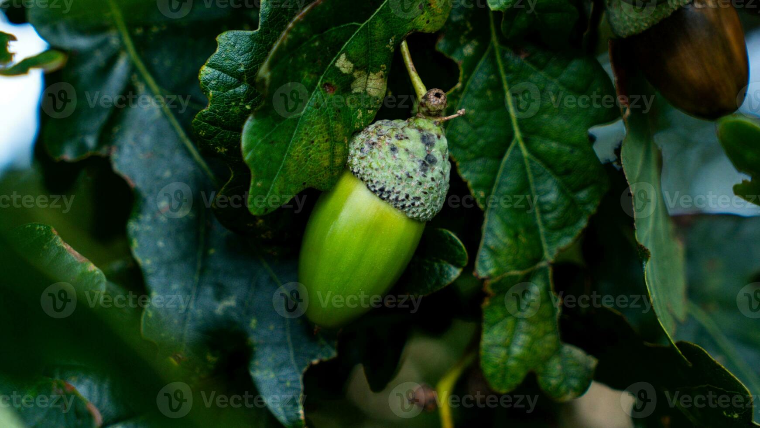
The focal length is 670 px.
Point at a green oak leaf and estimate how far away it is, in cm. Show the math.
Location: (524, 187)
Edge pixels: (493, 14), (554, 397)
Apparent size = √((554 - 493)² + (397 - 14)²) = 388 px
Actual size ≈ 5.5 cm
Depth = focal length · actual size / apparent size = 670 · 5.5 / 388 = 9.5 cm
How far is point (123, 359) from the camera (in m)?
0.04
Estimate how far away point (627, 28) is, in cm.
9.2
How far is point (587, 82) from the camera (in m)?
0.10
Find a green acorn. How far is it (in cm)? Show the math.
Location: (374, 214)
Edge pixels: (317, 324), (442, 91)
Apparent size = √((442 - 317)² + (324 - 91)²) = 264 px
Actual size ≈ 3.2 cm
Depth = focal length · actual size / apparent size = 670 · 3.2 / 264 = 8.1 cm
